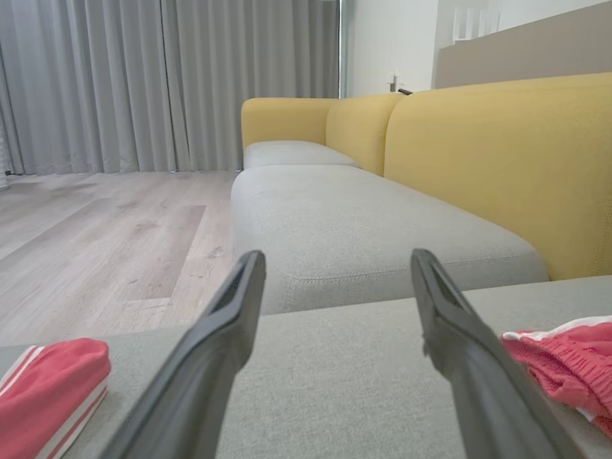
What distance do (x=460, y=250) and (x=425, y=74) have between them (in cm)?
149.8

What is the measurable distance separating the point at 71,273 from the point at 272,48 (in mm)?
2735

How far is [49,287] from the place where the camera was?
128.1 cm

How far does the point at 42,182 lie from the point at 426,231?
129.20 inches

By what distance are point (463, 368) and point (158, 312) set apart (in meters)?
1.18

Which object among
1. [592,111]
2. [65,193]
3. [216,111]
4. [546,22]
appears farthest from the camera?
[216,111]

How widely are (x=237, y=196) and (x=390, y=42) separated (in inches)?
65.21

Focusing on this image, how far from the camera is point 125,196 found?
8.340ft

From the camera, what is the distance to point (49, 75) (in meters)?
3.15

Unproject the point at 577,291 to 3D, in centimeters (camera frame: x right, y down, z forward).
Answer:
(34.3, 7.8, 42.9)

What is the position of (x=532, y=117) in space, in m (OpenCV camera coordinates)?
(0.502, -0.249, 0.767)

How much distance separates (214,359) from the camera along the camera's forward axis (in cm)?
7.3

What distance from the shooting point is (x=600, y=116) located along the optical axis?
61.2 cm

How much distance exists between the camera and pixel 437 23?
169.3 centimetres

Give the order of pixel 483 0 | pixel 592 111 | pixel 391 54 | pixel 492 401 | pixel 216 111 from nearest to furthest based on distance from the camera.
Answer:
pixel 492 401
pixel 592 111
pixel 483 0
pixel 391 54
pixel 216 111

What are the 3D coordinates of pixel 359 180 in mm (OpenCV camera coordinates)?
(176, -161, 1194)

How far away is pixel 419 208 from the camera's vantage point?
0.85m

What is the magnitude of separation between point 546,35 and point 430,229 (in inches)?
34.39

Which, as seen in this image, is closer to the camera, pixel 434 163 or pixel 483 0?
pixel 434 163

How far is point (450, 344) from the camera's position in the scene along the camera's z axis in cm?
7.7

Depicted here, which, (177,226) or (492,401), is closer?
(492,401)

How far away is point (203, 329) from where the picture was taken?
0.252ft

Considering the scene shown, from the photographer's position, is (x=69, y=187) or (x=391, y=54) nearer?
(x=391, y=54)
